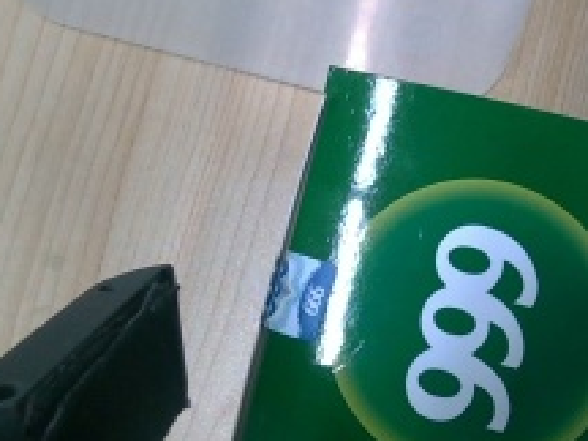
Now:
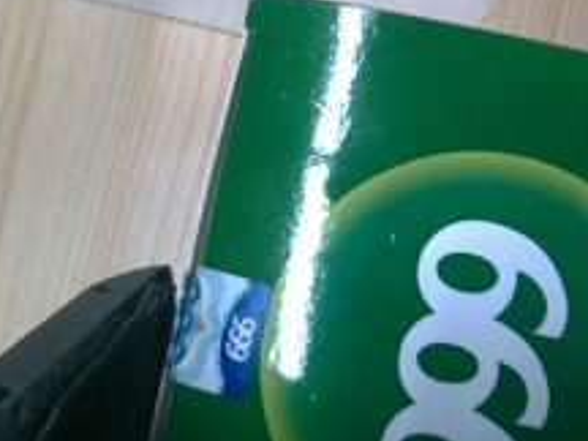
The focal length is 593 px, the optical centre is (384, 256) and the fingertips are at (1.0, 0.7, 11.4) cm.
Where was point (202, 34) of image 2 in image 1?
[273, 86]
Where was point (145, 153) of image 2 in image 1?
[224, 178]
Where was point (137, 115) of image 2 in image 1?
[219, 148]
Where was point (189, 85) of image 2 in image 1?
[261, 126]
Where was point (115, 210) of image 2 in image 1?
[198, 223]
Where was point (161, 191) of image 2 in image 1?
[236, 209]
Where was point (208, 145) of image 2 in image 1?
[275, 172]
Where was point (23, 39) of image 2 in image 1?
[134, 88]
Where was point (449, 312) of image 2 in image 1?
[456, 286]
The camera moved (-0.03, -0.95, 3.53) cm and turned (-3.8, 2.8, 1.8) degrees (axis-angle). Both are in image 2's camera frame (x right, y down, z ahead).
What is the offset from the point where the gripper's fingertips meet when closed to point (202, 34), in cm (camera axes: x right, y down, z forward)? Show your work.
Match in image 1: (273, 86)
Lens distortion: small
With the camera's turn undone = (273, 86) rotated by (3.8, -2.8, -1.8) degrees = (234, 45)
Disparity in x = 234 − 202 = 32 px
Pixels from centre = 234 − 384 = -150 px
Depth = (focal length × move right − pixels from centre × move ahead) / disparity = (593 × (-0.03) − (-150) × 3.53) / 32 = (-17.79 − (-529.5)) / 32 = 511.71 / 32 = 16.0 cm
Right of the camera = (x − centre x) × depth / focal length = (202 − 384) × 16.0 / 593 = -4.9 cm
Down from the camera = (y − centre y) × depth / focal length = (34 − 256) × 16.0 / 593 = -6.0 cm
Offset = (right, down, depth) − fingertips = (-4.9, -6.0, 16.0) − (1.0, 0.7, 11.4) = (-5.9, -6.7, 4.6) cm
Would closing now pinch that exact spot? no
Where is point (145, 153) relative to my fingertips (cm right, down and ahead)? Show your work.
Match in image 1: (224, 178)
Lens distortion: small
With the camera's turn undone = (224, 178) rotated by (3.8, -2.8, -1.8) degrees = (187, 142)
Disparity in x = 187 − 145 = 42 px
Pixels from centre = 187 − 384 = -197 px
Depth = (focal length × move right − pixels from centre × move ahead) / disparity = (593 × (-0.03) − (-197) × 3.53) / 42 = (-17.79 − (-695.41)) / 42 = 677.62 / 42 = 16.1 cm
Right of the camera = (x − centre x) × depth / focal length = (145 − 384) × 16.1 / 593 = -6.5 cm
Down from the camera = (y − centre y) × depth / focal length = (153 − 256) × 16.1 / 593 = -2.8 cm
Offset = (right, down, depth) − fingertips = (-6.5, -2.8, 16.1) − (1.0, 0.7, 11.4) = (-7.5, -3.5, 4.7) cm
Would closing now pinch that exact spot? no
